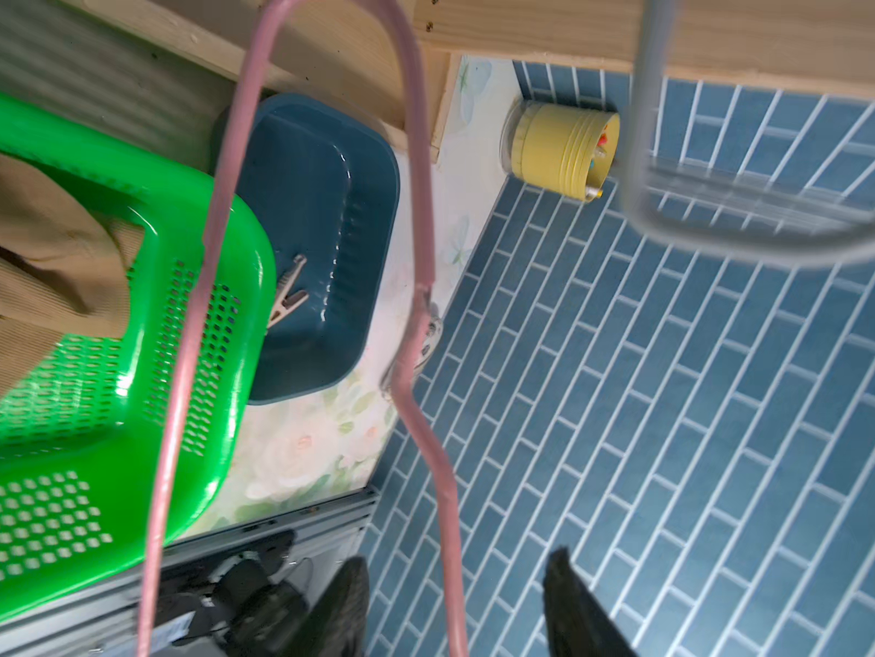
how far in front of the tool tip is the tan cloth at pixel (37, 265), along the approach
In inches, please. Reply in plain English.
The along-axis distance from the fingertips to the tan cloth at pixel (37, 265) works out to 5.7 in.
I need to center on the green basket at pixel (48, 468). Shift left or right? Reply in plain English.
To bring the tool in line with the green basket at pixel (48, 468), nudge it left.
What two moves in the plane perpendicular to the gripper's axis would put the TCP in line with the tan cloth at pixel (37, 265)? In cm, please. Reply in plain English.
The in-plane displacement from the gripper axis to the tan cloth at pixel (37, 265) amounts to 23.7 cm to the left and 3.6 cm up.
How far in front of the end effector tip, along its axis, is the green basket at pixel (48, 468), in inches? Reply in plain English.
The forward distance from the fingertips along the approach axis to the green basket at pixel (48, 468) is 5.9 in.
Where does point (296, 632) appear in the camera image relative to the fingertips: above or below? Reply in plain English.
Point (296, 632) appears below the fingertips in the camera image.
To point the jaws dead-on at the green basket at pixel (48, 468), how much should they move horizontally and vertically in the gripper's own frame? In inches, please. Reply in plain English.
Aligning the claw with the green basket at pixel (48, 468) in the gripper frame takes 12.2 in to the left and 4.4 in down.
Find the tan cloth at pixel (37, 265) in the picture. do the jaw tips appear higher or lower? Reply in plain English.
The jaw tips are lower in the picture.
